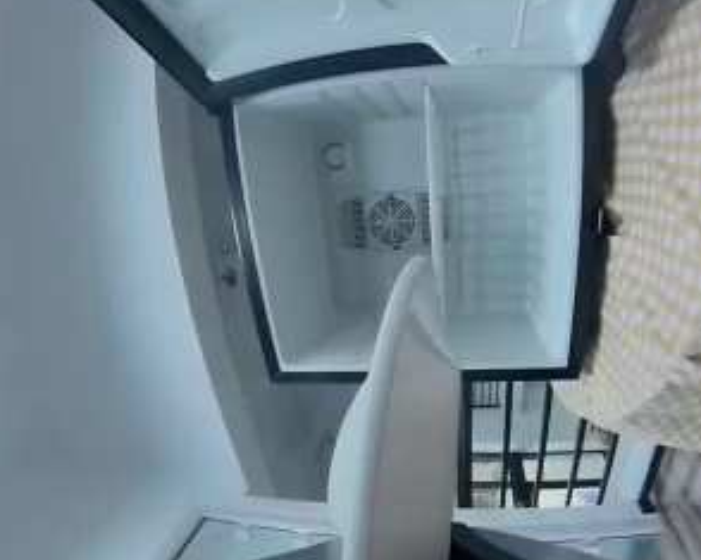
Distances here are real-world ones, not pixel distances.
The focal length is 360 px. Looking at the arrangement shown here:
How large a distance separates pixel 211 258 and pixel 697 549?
2470mm

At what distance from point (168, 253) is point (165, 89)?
711 millimetres

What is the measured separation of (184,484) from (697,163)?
244.2 centimetres

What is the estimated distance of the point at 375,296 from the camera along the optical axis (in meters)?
0.680

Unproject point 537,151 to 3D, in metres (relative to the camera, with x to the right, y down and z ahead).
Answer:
(0.275, -0.209, 0.506)

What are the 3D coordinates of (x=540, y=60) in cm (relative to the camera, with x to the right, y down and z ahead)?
(15.3, -20.0, 27.5)

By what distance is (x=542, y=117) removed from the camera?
46.5 cm

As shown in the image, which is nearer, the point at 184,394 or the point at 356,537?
the point at 356,537

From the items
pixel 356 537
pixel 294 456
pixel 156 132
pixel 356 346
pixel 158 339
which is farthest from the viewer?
pixel 294 456

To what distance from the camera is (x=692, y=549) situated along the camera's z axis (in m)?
0.739

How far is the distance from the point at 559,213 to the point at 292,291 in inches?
15.75

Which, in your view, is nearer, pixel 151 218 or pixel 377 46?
pixel 377 46

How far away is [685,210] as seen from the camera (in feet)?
0.715

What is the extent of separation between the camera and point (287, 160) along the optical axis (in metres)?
0.560

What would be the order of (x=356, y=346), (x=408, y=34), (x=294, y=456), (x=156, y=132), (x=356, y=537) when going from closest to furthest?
(x=356, y=537), (x=408, y=34), (x=356, y=346), (x=156, y=132), (x=294, y=456)

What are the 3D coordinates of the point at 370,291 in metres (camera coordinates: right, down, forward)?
(0.037, 0.022, 0.680)

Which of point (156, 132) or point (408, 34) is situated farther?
point (156, 132)

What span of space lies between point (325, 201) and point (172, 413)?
70.20 inches

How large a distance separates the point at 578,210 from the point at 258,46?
381 mm

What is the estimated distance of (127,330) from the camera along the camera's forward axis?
1.868 meters

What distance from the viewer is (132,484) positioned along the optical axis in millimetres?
1889

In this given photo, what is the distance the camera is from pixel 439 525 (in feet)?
0.245

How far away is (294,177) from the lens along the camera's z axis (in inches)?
22.88
